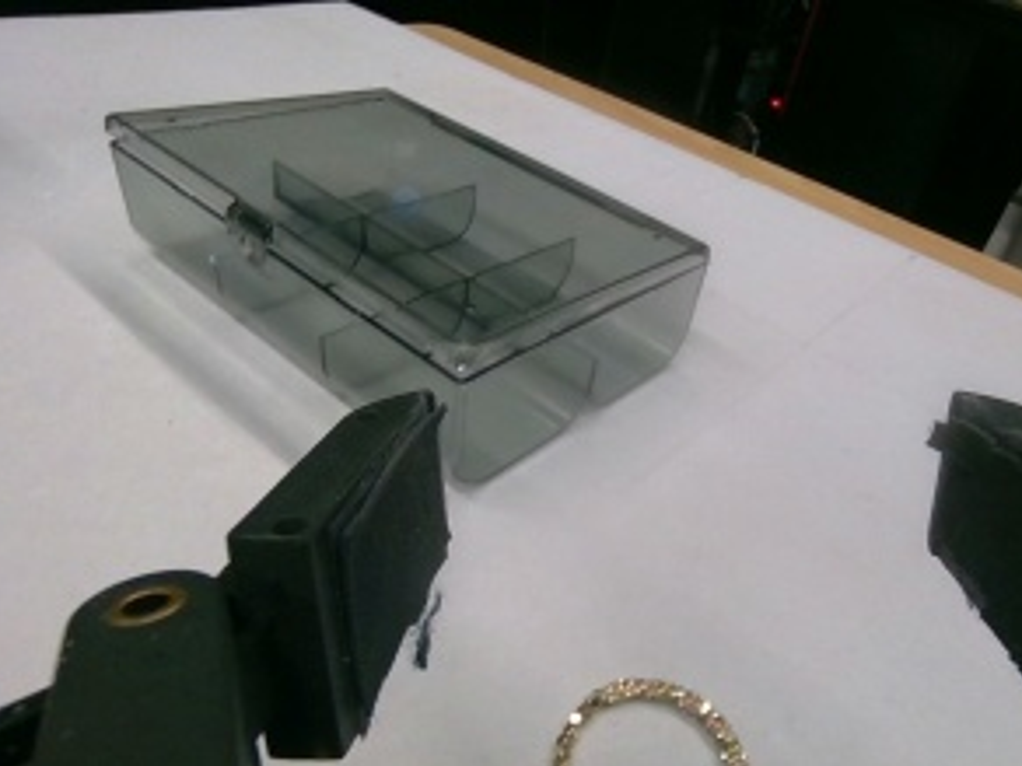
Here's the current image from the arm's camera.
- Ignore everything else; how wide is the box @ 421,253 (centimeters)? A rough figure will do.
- It's about 20 centimeters across.
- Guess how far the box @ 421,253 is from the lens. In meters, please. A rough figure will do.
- About 0.33 meters.
